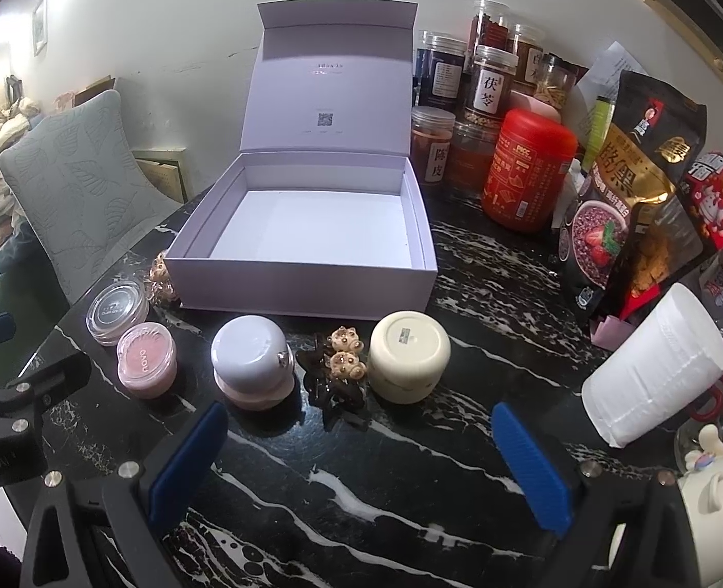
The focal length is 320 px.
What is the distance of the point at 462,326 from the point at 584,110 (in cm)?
41.8

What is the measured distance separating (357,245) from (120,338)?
9.59 inches

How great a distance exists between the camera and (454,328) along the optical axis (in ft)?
0.872

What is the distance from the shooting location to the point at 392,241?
1.105ft

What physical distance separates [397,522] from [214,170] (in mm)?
918

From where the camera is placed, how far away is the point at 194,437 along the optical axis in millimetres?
80

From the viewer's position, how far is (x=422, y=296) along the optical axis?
246mm

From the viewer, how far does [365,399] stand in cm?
21.6

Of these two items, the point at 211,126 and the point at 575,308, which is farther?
the point at 211,126

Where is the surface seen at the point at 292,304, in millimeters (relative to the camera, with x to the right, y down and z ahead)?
(-56, 8, 254)

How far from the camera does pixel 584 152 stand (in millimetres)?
372

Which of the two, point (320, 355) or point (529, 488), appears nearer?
point (529, 488)

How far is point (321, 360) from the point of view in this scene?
0.206 m

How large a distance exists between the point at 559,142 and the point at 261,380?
0.383m

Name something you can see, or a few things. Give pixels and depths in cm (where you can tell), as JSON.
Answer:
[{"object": "lavender-capped pink jar", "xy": [251, 361], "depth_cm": 17.3}, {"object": "red canister", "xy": [529, 172], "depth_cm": 31.8}, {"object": "pink blush jar", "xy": [147, 361], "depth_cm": 18.6}, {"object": "white paper roll", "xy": [654, 370]}, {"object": "black-lidded jar", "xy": [118, 313], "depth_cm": 21.2}, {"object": "empty white box", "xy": [305, 282], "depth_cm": 23.7}]

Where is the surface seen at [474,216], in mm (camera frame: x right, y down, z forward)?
(152, -105, 399)

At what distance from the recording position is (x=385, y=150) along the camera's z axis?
37.3 cm

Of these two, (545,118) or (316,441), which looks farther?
(545,118)
